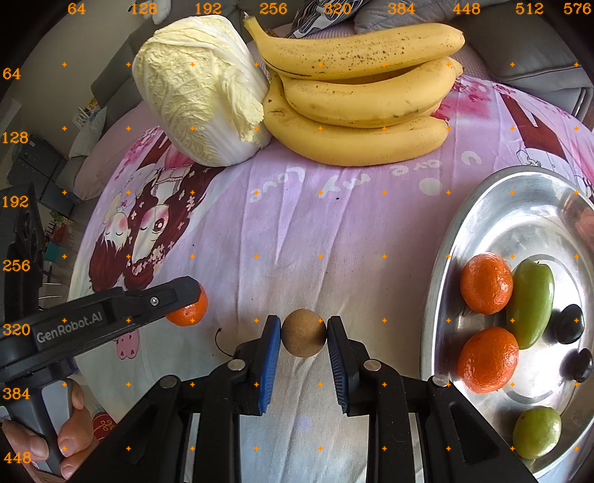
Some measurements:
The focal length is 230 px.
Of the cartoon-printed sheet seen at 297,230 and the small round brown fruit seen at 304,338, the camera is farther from the cartoon-printed sheet.
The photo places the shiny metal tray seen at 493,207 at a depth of 11.3 centimeters.
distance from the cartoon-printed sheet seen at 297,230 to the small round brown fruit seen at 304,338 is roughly 9.2 centimeters
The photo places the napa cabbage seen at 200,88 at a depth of 12.0 centimeters.
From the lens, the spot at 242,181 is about 21.8 centimeters away.
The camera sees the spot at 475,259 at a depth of 10.8 centimeters.
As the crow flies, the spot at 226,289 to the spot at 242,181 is 11.1 centimeters.
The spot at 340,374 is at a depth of 8.0 centimeters.
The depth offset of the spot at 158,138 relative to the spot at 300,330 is 25.0 centimeters.
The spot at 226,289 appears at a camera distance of 18.5 centimeters.
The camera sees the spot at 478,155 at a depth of 14.4 centimeters.
